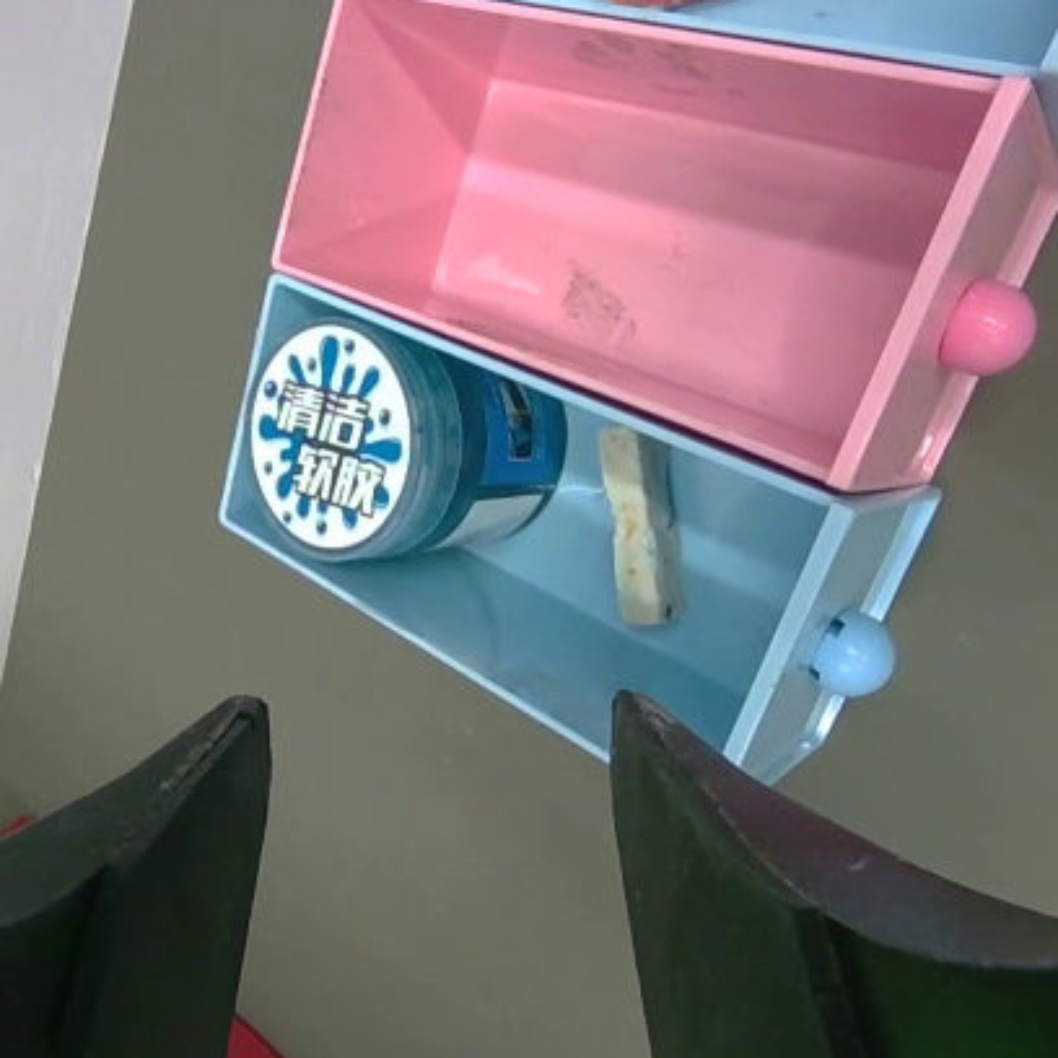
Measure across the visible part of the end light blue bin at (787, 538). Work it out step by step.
Real size: about 18.0 cm
Opposite edges: (234, 449), (882, 662)
Apparent size = sqrt((882 - 234)^2 + (662 - 449)^2) = 682 px
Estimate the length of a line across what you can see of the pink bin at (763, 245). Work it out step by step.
Real size: about 18.0 cm
Opposite edges: (302, 150), (1027, 305)
Apparent size = sqrt((1027 - 302)^2 + (305 - 150)^2) = 741 px
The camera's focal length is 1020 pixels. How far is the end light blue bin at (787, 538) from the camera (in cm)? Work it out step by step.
Depth = focal length * real size / apparent size = 1020 * 18.0 / 682 = 26.9 cm
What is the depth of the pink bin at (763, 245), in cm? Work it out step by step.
Depth = focal length * real size / apparent size = 1020 * 18.0 / 741 = 24.8 cm
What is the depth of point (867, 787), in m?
0.264
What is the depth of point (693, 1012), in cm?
10.0
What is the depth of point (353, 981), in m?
0.379
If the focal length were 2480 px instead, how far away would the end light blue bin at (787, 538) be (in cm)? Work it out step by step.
Depth = focal length * real size / apparent size = 2480 * 18.0 / 682 = 65.5 cm
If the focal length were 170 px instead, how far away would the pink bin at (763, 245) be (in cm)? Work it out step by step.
Depth = focal length * real size / apparent size = 170 * 18.0 / 741 = 4.1 cm
